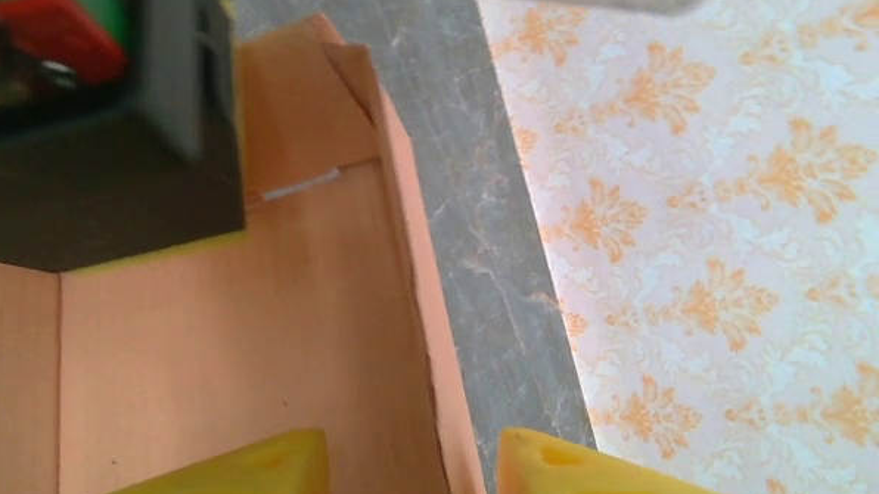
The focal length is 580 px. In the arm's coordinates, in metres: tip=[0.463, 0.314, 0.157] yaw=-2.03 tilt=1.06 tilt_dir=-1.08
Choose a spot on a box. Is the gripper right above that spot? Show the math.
Box: pixel (90, 382)
Going straight down, the gripper lands at: (107, 448)
Gap right in the image ≈ -0.024 m
Gap up in the image ≈ 0.015 m
Image right, in the arm's axes = (cos(yaw), sin(yaw)) = (cos(-2.03), sin(-2.03)) = (-0.443, -0.896)
Image up, in the arm's axes = (-sin(yaw), cos(yaw)) = (0.896, -0.443)
Move = gap right × image right + gap up × image up = -0.024 × (-0.443, -0.896) + 0.015 × (0.896, -0.443) = (0.024, 0.015) m
Target = tip + move = (0.463, 0.314) + (0.024, 0.015) = (0.487, 0.329) m
Distance to move = √(0.024² + 0.015²) = 0.028 m
Lined up (within 0.02 m)? 0.028 ≥ 0.02, so no
